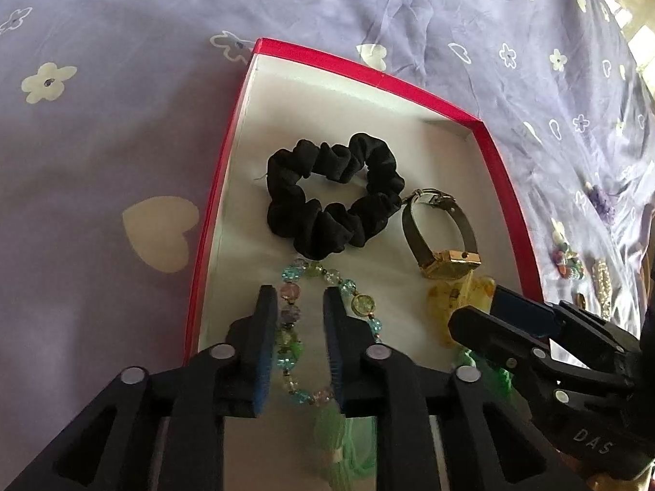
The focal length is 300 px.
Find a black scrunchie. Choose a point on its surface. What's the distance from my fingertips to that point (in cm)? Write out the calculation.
Where the fingertips would meet: at (298, 297), depth ~ 13.1 cm
Black scrunchie: at (319, 232), depth ~ 13.5 cm
Forward = object depth - fingertip depth = 13.5 - 13.1 = 0.4 cm
Right of the fingertips ~ 0.9 cm
Down from the fingertips ~ -2.9 cm
Straight-line distance = sqrt(forward**2 + right**2 + down**2) = sqrt(0.4**2 + 0.9**2 + (-2.9)**2) = 3.1 cm
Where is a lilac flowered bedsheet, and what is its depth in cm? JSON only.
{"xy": [80, 101], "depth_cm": 13.6}
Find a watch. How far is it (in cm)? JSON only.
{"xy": [437, 265], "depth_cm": 14.9}
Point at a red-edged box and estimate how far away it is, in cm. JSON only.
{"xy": [298, 92], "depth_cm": 19.7}
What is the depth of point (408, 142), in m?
0.210
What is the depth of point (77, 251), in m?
0.106
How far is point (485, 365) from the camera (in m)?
0.126
